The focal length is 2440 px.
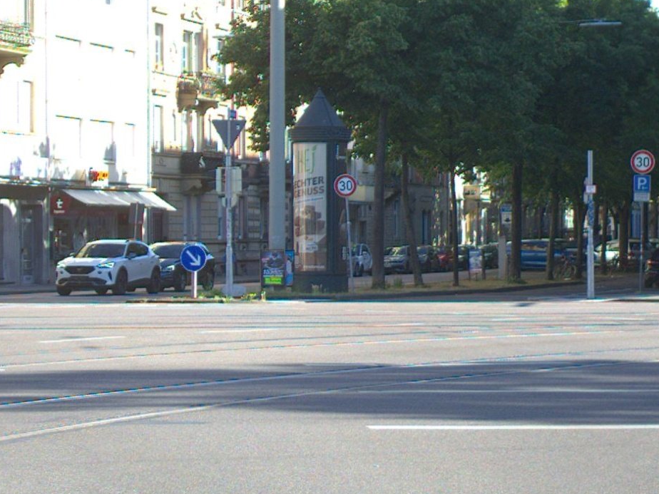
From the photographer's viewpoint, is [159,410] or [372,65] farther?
[372,65]

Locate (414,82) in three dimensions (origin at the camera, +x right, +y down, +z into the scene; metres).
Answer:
(2.34, -4.54, 68.00)

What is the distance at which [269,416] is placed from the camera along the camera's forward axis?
58.0 ft

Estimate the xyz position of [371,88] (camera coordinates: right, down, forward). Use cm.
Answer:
(121, -449, 6970)

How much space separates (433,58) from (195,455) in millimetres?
57215

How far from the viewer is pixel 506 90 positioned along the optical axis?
228 ft

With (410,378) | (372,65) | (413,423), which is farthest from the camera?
(372,65)

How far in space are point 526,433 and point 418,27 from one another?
175 feet

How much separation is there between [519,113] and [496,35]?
663cm

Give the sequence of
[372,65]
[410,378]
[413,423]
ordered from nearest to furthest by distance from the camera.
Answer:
[413,423], [410,378], [372,65]

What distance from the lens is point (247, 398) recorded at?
1943cm

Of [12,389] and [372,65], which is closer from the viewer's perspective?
[12,389]

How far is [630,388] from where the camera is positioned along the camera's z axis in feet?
68.2

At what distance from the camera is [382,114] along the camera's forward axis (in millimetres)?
73171

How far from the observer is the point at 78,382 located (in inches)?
835

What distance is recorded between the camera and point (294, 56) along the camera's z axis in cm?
6164

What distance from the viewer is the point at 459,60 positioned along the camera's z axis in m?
68.7

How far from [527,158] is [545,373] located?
185 ft

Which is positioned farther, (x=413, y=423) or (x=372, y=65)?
(x=372, y=65)

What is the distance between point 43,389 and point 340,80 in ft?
168

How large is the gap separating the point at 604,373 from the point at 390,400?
380 cm

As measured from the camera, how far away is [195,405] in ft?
61.8

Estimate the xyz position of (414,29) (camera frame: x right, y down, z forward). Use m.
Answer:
(2.32, -5.89, 66.72)
